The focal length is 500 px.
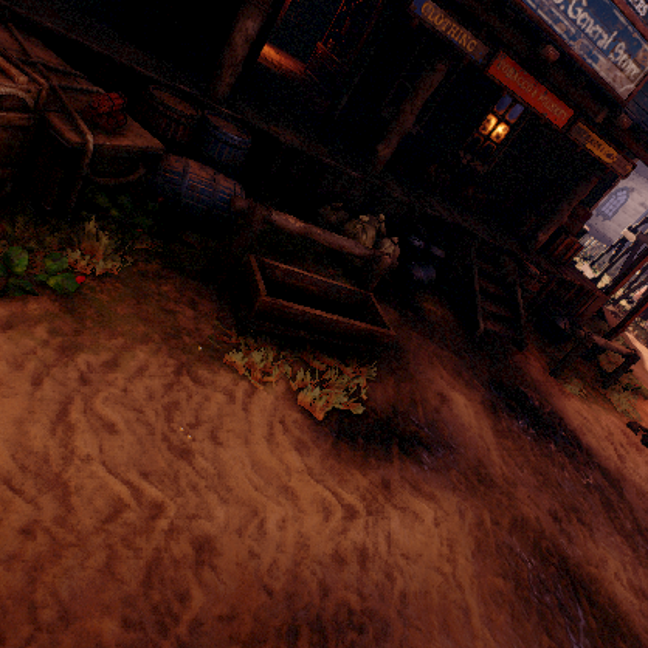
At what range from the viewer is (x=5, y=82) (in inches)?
134

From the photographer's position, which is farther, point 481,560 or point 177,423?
point 481,560

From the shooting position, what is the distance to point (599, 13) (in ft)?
20.8

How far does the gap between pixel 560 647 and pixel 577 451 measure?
3142 mm

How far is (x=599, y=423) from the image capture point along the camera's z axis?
7.52 m

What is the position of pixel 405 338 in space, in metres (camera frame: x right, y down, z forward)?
(1.04, 0.17, 6.23)

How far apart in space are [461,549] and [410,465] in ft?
2.49

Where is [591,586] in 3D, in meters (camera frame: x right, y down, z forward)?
(2.36, 2.30, 4.40)

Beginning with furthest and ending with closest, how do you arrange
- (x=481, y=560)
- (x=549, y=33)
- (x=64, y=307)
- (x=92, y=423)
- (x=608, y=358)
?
(x=608, y=358), (x=549, y=33), (x=481, y=560), (x=64, y=307), (x=92, y=423)

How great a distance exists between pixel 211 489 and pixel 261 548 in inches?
18.2

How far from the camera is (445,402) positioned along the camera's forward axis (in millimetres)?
5557

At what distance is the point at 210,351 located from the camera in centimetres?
409

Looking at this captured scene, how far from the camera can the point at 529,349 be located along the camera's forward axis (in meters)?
8.47

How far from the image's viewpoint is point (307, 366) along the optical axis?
465 centimetres

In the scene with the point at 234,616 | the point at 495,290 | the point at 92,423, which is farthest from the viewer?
the point at 495,290

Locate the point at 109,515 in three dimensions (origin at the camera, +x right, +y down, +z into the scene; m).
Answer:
(-1.12, 1.00, 2.71)

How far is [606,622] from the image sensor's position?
4172mm

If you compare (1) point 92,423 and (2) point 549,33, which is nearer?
(1) point 92,423

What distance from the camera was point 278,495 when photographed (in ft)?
11.1

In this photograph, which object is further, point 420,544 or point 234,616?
point 420,544

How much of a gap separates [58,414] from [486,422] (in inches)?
171

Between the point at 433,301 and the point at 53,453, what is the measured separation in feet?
19.7

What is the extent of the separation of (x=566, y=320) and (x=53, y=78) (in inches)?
361
